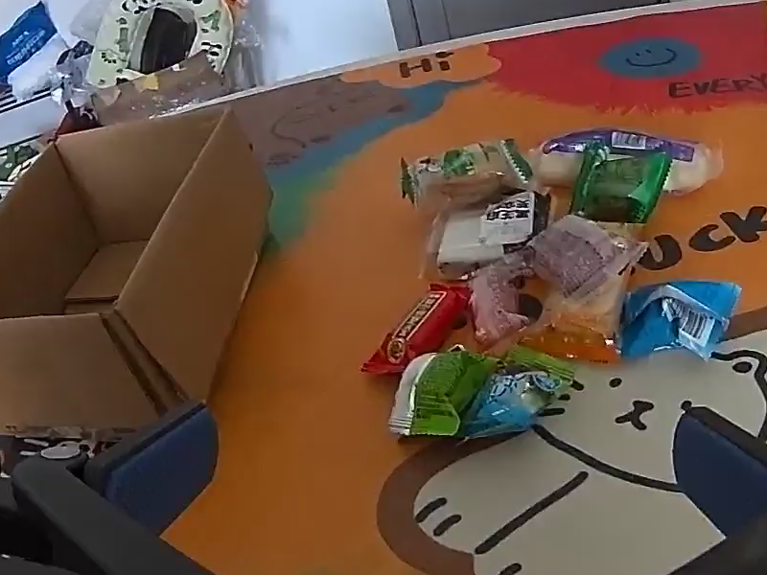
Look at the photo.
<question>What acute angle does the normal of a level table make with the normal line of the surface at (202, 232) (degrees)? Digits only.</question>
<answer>85</answer>
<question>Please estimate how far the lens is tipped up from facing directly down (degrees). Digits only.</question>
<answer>51</answer>
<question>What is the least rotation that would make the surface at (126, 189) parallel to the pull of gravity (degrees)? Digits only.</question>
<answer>3</answer>
